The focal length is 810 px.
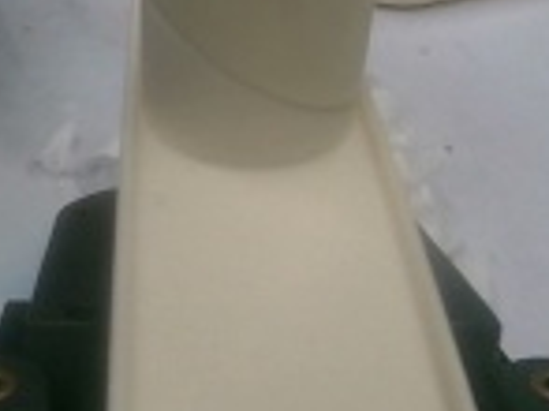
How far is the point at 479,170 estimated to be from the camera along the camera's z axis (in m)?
0.27

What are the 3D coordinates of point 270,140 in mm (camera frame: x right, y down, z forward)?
(-1, -8, 96)

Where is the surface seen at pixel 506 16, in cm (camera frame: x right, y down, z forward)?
(9.0, -7.4, 33.9)

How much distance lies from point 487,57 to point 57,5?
162mm

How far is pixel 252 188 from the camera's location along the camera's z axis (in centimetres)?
9.3

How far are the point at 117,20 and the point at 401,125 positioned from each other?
0.11 m

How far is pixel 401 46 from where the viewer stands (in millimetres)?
314

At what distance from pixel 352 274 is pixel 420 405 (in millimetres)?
16

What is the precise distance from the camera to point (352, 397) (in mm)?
75

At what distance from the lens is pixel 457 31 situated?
32.6 centimetres

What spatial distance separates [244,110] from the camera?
0.10m

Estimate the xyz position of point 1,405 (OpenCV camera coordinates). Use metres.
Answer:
(-0.024, 0.017, 0.067)

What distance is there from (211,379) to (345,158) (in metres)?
0.03

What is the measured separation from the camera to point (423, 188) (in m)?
0.26

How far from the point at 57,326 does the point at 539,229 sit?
0.20 m

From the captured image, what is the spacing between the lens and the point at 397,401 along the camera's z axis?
0.07m

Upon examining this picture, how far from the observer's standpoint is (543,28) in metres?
0.34
